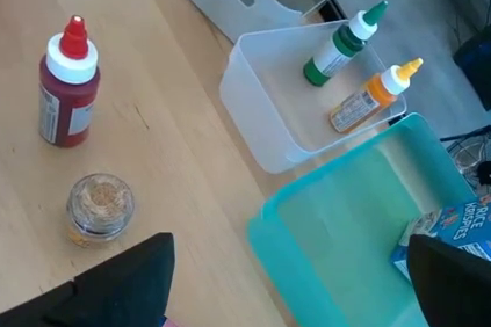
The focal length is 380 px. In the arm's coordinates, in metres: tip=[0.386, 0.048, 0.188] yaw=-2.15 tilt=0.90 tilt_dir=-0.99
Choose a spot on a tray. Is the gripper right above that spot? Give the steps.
Tray: pixel (355, 264)
Where the gripper would land: (149, 318)
Error right in the image ≈ 0.206 m
Error up in the image ≈ 0.064 m
Image right, in the arm's axes = (cos(yaw), sin(yaw)) = (cos(-2.15), sin(-2.15)) = (-0.547, -0.837)
Image up, in the arm's axes = (-sin(yaw), cos(yaw)) = (0.837, -0.547)
Move = error right × image right + error up × image up = 0.206 × (-0.547, -0.837) + 0.064 × (0.837, -0.547) = (-0.059, -0.207) m
New position = tip + move = (0.386, 0.048) + (-0.059, -0.207) = (0.327, -0.159) m
Distance to move = √((-0.059)² + (-0.207)²) = 0.215 m
Lined up (within 0.02 m)? 0.215 ≥ 0.02, so no
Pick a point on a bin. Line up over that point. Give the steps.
Bin: pixel (279, 79)
Where the gripper would land: (149, 318)
Error right in the image ≈ 0.115 m
Error up in the image ≈ 0.269 m
Image right, in the arm's axes = (cos(yaw), sin(yaw)) = (cos(-2.15), sin(-2.15)) = (-0.547, -0.837)
Image up, in the arm's axes = (-sin(yaw), cos(yaw)) = (0.837, -0.547)
Move = error right × image right + error up × image up = 0.115 × (-0.547, -0.837) + 0.269 × (0.837, -0.547) = (0.162, -0.243) m
New position = tip + move = (0.386, 0.048) + (0.162, -0.243) = (0.548, -0.195) m
Distance to move = √(0.162² + (-0.243)²) = 0.292 m
Already lined up (within 0.02 m)? 0.292 ≥ 0.02, so no
